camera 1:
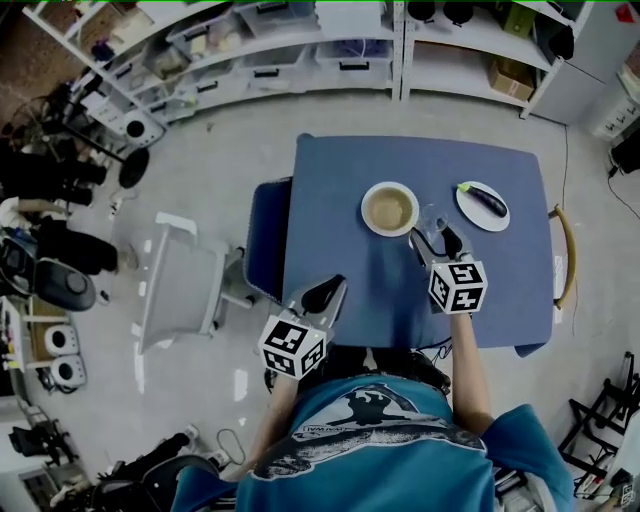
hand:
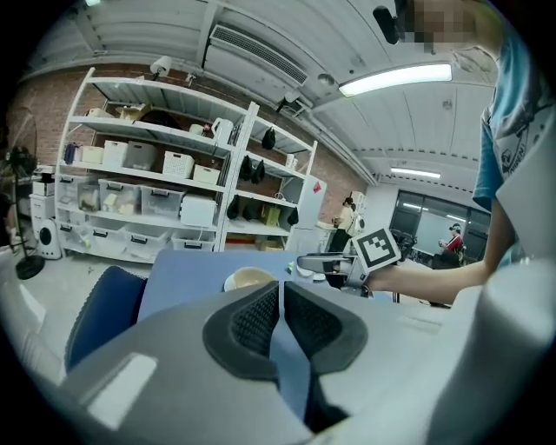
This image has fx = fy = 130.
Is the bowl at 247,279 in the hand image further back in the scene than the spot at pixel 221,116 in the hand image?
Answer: Nope.
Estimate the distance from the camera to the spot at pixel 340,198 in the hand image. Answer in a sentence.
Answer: Measured from the camera, the spot at pixel 340,198 in the hand image is 3.532 metres away.
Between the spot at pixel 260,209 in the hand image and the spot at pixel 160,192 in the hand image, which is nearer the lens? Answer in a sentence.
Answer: Weighing the spot at pixel 160,192 in the hand image against the spot at pixel 260,209 in the hand image for camera distance, the nearer is the spot at pixel 160,192 in the hand image.
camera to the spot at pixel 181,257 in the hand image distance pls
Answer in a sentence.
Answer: Measured from the camera, the spot at pixel 181,257 in the hand image is 0.378 metres away.
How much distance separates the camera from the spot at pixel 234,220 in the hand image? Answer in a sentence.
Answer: The spot at pixel 234,220 in the hand image lies at roughly 1.680 metres from the camera.
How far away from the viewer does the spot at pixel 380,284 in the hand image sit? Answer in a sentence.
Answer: The range from the camera to the spot at pixel 380,284 in the hand image is 0.198 metres.
